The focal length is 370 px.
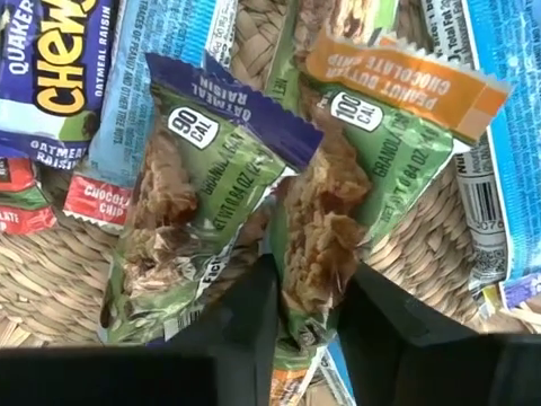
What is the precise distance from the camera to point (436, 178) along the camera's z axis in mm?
126

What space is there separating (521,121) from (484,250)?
0.043m

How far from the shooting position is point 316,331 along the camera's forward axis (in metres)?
0.087

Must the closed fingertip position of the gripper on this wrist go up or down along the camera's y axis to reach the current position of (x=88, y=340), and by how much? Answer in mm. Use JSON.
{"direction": "down", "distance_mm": 34}

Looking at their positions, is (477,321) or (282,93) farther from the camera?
(477,321)

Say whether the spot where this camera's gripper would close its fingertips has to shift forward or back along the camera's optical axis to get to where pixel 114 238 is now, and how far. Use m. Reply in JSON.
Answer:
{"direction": "forward", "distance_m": 0.019}

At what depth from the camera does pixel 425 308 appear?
2.74 inches

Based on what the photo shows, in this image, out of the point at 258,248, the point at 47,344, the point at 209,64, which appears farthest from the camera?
the point at 47,344

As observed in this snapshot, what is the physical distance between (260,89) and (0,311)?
12.7 centimetres

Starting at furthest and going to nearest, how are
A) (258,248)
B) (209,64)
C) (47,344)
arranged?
(47,344)
(258,248)
(209,64)

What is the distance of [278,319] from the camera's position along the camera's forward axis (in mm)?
91

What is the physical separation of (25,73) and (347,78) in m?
0.078

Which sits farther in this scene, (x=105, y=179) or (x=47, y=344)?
(x=47, y=344)

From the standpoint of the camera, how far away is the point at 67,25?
0.088 m

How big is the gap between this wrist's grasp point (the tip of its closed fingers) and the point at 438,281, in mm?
62

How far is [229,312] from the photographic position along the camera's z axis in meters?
0.068

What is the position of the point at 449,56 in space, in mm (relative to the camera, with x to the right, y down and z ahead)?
(49, -40, 100)

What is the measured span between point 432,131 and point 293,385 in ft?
0.242

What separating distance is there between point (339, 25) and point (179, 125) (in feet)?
0.144

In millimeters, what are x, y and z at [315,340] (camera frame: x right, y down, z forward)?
(11, 33, 89)

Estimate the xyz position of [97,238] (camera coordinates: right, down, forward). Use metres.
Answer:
(-0.061, 0.012, 0.128)

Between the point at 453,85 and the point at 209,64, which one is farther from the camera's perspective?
the point at 209,64

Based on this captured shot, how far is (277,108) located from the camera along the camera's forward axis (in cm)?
8.1

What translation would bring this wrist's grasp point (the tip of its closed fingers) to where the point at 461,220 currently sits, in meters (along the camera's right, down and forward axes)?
(0.058, -0.013, 0.021)

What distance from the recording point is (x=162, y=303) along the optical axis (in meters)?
0.100

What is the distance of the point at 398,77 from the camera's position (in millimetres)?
75

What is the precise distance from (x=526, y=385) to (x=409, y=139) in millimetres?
51
